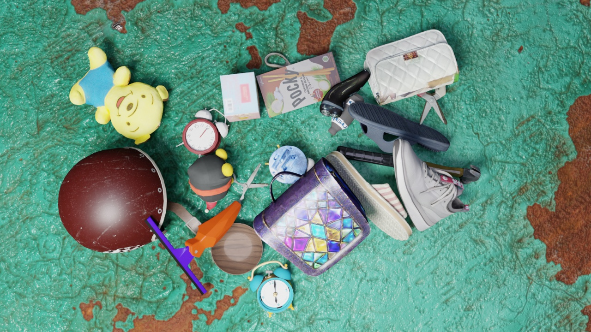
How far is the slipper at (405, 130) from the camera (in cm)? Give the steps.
Edges: (348, 107), (447, 149)
Actual span across the view ≈ 25.0 cm
Span in the image = sqrt((447 - 348)^2 + (149 - 107)^2) = 108 px
Focal length ≈ 420 px
Distance = focal length * actual span / span in the image = 420 * 25.0 / 108 = 97.2 cm
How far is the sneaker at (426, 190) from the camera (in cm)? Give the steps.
Edges: (398, 138), (436, 223)
Actual span across the view ≈ 20.0 cm
Span in the image = sqrt((436 - 398)^2 + (223 - 138)^2) = 93 px
Distance = focal length * actual span / span in the image = 420 * 20.0 / 93 = 90.3 cm
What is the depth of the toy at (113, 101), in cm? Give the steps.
Edges: (79, 80), (158, 127)
Actual span across the view ≈ 21.1 cm
Span in the image = sqrt((158 - 79)^2 + (127 - 80)^2) = 92 px
Distance = focal length * actual span / span in the image = 420 * 21.1 / 92 = 96.3 cm
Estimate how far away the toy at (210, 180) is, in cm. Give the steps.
Edges: (200, 156), (224, 196)
Actual span across the view ≈ 10.7 cm
Span in the image = sqrt((224 - 200)^2 + (196 - 156)^2) = 47 px
Distance = focal length * actual span / span in the image = 420 * 10.7 / 47 = 95.6 cm
